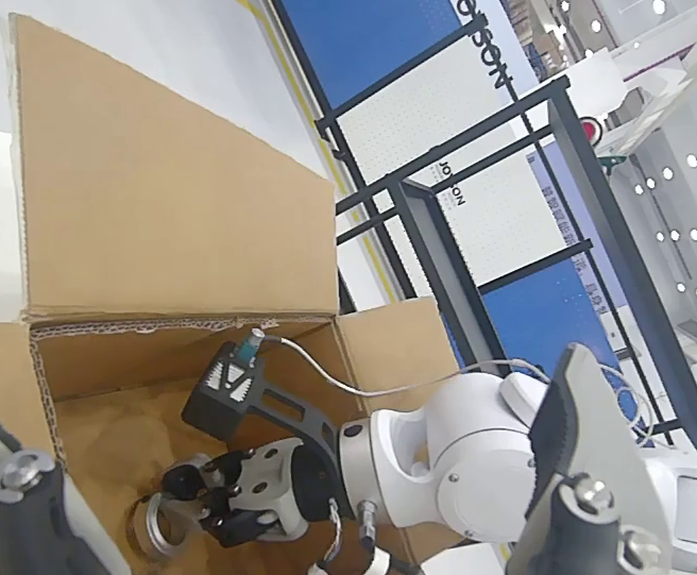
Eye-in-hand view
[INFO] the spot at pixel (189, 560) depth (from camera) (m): 0.39
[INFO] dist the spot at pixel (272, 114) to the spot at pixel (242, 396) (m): 2.72
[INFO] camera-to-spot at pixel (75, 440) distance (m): 0.35
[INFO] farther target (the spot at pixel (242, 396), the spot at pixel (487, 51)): spot at pixel (487, 51)
